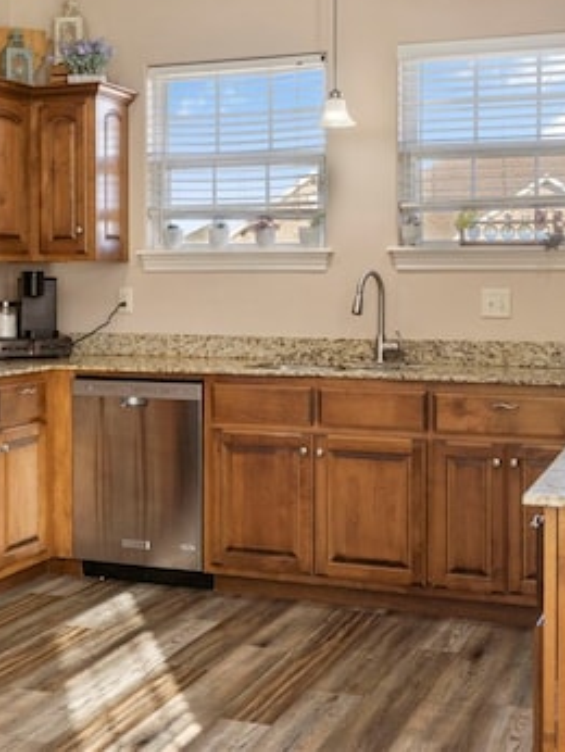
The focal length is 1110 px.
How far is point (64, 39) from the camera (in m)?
5.102
